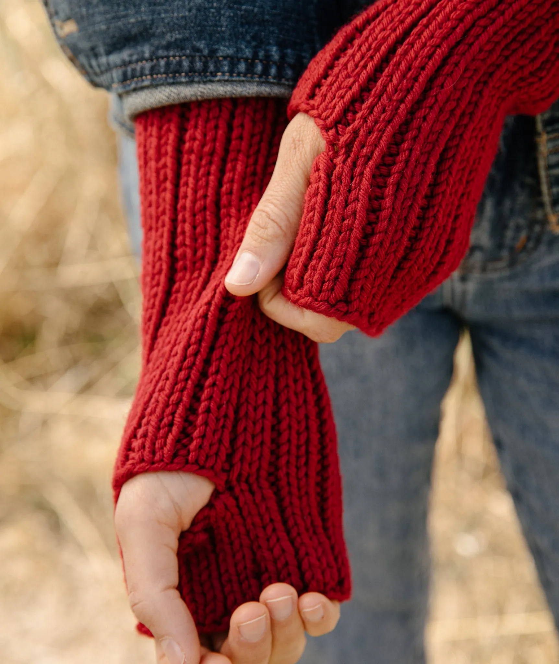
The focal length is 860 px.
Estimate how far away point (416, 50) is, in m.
0.31
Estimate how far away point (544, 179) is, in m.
0.35
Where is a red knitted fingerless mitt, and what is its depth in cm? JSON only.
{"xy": [229, 370], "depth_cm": 33.7}
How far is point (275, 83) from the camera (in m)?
0.34
